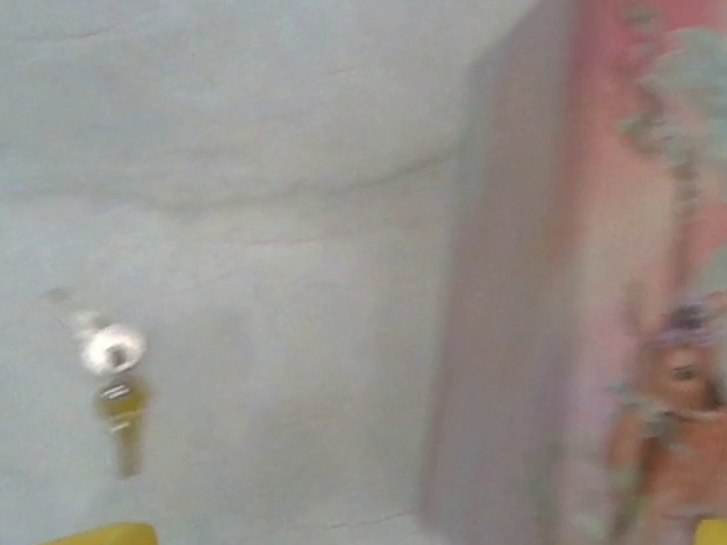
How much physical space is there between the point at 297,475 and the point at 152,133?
11.3 cm

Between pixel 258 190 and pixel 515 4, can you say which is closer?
pixel 258 190

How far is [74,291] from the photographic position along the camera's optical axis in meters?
0.196

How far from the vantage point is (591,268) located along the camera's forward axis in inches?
5.42

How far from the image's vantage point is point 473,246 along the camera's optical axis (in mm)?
209

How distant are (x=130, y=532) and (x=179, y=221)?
0.131 metres

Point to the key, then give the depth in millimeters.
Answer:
[118, 389], 196 millimeters

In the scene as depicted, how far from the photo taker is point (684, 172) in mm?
146

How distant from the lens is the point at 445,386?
0.212 meters

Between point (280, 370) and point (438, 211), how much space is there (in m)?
0.074

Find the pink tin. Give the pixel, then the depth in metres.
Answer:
[699,338], 0.143 metres

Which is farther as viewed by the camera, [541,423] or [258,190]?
[258,190]

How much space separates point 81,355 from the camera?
0.195 metres

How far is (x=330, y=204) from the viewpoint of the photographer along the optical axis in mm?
216

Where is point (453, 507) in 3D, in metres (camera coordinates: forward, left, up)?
(0.189, -0.026, -0.069)

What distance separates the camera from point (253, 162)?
21.2 cm

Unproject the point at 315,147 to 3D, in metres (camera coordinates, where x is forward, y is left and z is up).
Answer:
(0.217, 0.015, 0.040)

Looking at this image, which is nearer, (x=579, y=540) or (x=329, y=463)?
(x=579, y=540)

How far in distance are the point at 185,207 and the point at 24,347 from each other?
0.196 feet
